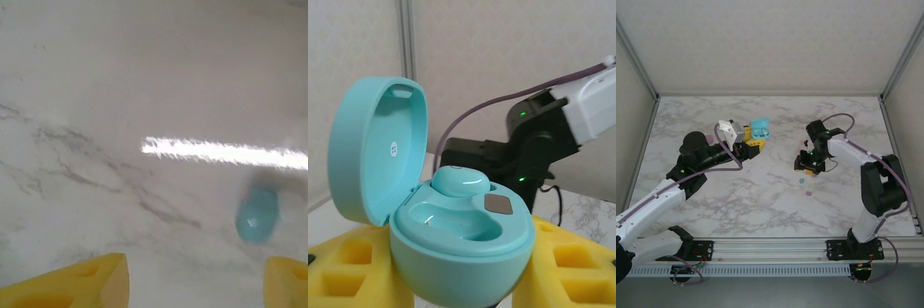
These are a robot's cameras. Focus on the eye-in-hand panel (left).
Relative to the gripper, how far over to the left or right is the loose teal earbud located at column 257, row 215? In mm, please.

right 22 mm

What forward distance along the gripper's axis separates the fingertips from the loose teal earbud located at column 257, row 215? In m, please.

around 0.038 m

